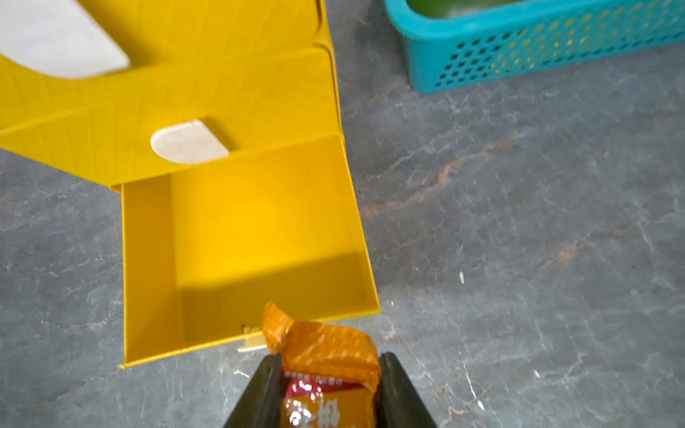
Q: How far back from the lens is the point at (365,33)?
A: 30.1 cm.
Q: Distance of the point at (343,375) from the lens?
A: 8.4 cm.
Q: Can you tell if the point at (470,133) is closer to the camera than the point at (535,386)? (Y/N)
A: N.
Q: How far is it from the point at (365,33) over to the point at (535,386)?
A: 34.6 cm.
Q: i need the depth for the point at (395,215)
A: 25.0 cm.
